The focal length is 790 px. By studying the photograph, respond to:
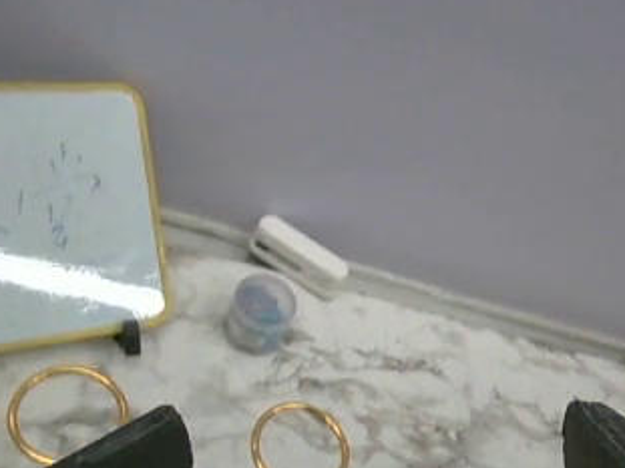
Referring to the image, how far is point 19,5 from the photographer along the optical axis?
670mm

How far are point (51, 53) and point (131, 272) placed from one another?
19.1cm

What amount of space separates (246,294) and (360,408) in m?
0.157

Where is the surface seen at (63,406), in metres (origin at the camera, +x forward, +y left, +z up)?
(0.671, 0.206, -0.145)

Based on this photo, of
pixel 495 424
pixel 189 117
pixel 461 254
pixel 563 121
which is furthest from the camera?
pixel 461 254

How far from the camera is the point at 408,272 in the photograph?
876 mm

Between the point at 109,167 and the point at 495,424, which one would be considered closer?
the point at 109,167

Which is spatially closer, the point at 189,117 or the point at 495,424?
the point at 189,117

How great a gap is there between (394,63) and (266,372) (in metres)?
0.306

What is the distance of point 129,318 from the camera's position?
705 millimetres

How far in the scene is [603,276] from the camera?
2.790 ft

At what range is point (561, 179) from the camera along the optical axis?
747mm

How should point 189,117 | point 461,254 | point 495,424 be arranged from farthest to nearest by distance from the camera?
point 461,254, point 495,424, point 189,117

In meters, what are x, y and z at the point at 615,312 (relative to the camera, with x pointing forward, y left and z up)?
(0.897, -0.360, -0.092)

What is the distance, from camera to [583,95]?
0.670 meters

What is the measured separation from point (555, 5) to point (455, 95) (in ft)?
0.379

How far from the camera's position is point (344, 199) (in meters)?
0.801

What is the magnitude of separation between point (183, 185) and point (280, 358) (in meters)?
0.196

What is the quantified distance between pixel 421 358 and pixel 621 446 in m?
0.720

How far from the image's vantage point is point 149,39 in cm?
67.9

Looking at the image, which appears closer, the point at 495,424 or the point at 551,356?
the point at 495,424

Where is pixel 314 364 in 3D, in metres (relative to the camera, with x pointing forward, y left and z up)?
(0.771, -0.002, -0.129)

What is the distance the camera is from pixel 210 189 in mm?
809
